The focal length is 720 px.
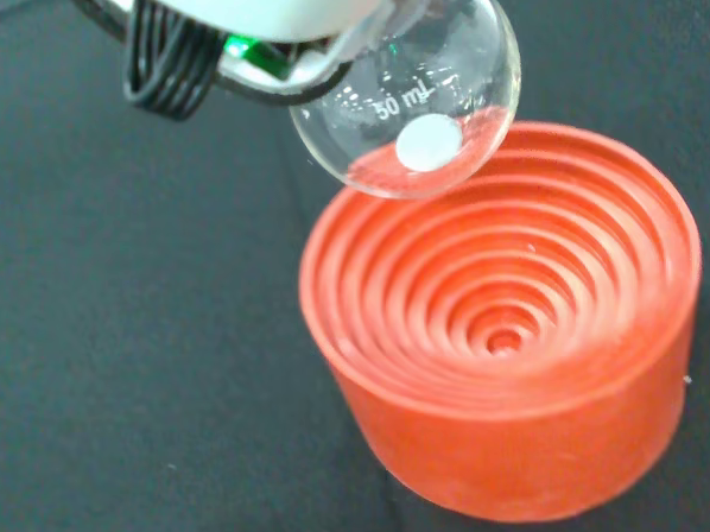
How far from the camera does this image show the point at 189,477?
215 millimetres

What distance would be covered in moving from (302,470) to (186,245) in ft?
0.35

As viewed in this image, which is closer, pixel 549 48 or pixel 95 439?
pixel 95 439

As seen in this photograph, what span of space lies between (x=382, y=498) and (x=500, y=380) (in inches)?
2.16

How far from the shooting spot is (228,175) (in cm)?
29.7

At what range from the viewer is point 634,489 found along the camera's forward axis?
0.18 metres

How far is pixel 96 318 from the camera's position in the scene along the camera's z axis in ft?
0.86

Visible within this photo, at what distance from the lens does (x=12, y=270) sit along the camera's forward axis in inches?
11.42

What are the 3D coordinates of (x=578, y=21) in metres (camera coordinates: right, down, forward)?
(0.094, -0.102, 0.306)

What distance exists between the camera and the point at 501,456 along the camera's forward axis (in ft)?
0.52

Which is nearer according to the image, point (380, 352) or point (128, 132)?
point (380, 352)

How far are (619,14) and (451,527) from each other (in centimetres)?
22.3

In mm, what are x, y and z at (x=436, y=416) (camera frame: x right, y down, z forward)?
(17, 31, 152)

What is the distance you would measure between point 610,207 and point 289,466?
0.372ft

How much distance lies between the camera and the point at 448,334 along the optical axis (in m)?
0.20

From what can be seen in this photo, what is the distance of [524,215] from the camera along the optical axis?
0.20 m

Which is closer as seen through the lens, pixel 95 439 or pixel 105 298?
pixel 95 439
